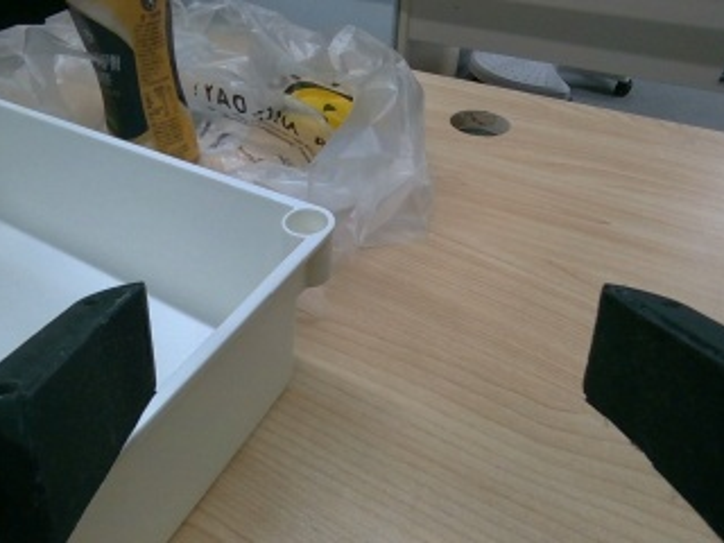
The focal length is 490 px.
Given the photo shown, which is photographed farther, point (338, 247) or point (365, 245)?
point (365, 245)

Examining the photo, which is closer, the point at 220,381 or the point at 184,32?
the point at 220,381

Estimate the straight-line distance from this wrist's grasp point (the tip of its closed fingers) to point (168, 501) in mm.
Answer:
97

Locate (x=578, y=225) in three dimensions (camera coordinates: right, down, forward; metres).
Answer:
(0.134, -0.029, 0.318)

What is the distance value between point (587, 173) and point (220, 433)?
31.7 cm

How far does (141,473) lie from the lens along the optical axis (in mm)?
127

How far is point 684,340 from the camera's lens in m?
0.078

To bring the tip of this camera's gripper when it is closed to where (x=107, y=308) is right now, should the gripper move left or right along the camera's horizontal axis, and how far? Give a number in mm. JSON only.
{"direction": "left", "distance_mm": 42}

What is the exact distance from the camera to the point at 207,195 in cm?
19.9

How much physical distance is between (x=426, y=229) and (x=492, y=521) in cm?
17.0

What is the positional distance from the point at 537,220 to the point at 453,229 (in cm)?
5.6

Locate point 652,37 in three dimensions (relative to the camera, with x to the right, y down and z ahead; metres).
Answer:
(0.676, -0.548, 1.195)

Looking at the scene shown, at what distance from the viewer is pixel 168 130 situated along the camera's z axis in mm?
327

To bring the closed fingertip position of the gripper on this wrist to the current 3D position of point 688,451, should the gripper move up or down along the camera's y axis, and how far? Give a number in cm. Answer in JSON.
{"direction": "down", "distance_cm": 2.1}

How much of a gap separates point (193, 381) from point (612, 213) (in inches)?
11.65

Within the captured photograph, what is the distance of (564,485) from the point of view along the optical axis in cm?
19.2

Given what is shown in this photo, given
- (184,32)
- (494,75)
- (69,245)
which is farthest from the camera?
(494,75)

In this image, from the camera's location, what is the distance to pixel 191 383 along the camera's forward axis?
0.126 meters

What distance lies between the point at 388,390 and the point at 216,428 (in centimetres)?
8.4

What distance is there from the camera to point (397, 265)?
0.281 meters

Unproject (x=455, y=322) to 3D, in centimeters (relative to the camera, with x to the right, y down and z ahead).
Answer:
(4.7, 2.6, 25.2)

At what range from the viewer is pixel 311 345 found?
0.775 feet

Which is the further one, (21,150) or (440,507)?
(21,150)

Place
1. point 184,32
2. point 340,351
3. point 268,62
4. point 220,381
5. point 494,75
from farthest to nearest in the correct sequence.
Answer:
point 494,75, point 184,32, point 268,62, point 340,351, point 220,381

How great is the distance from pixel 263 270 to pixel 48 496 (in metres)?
0.148

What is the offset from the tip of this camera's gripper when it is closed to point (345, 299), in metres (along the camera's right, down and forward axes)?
(-0.010, 0.008, 0.147)

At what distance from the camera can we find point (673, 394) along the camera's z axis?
80mm
